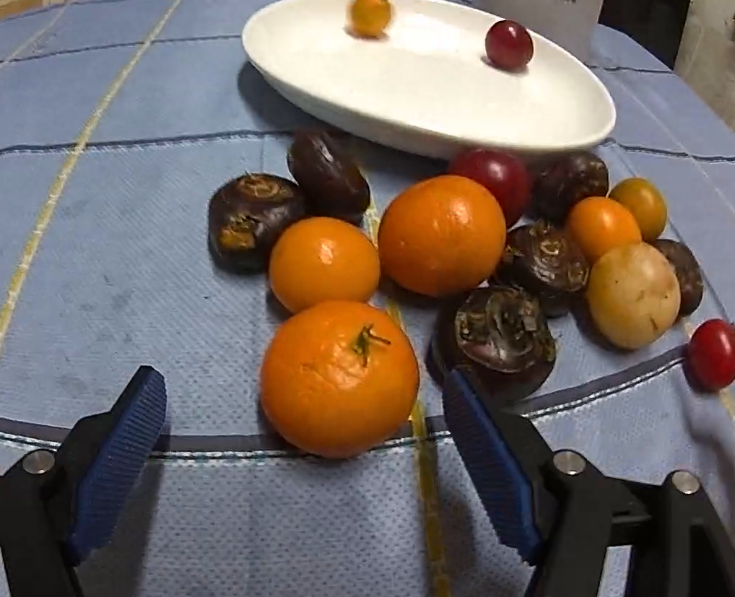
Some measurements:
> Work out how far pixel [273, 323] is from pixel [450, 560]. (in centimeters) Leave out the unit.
10.1
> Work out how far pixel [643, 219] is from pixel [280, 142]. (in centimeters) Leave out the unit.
19.5
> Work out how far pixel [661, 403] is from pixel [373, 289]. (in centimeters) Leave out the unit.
13.5
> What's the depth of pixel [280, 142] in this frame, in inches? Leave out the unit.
8.7
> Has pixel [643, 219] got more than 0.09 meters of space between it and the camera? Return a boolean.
True
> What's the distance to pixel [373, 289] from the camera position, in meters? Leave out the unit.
0.149
